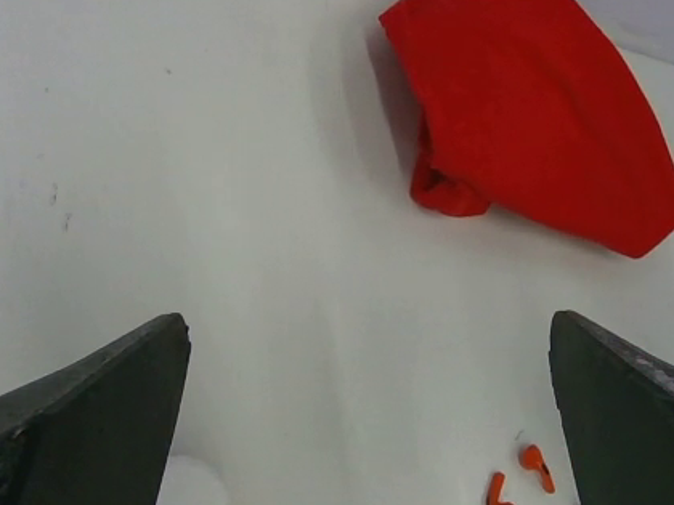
Which is nearer to the camera, would you say: the spot at (527, 42) or the spot at (288, 350)?
Options: the spot at (527, 42) | the spot at (288, 350)
-> the spot at (288, 350)
Which is nearer to the camera, would you say: the spot at (379, 214) or the spot at (355, 398)?
Options: the spot at (379, 214) | the spot at (355, 398)
-> the spot at (355, 398)
Which is nearer to the camera, would you say: the spot at (44, 343) or the spot at (475, 271)?
Options: the spot at (475, 271) | the spot at (44, 343)
-> the spot at (44, 343)
I want to know how far the spot at (527, 42) is from the spot at (355, 398).
Options: 59.0cm | 122.3cm | 28.4cm
-> 28.4cm
From the viewpoint of this shot, is the spot at (172, 13) under 20cm away?
Options: No | Yes
-> No
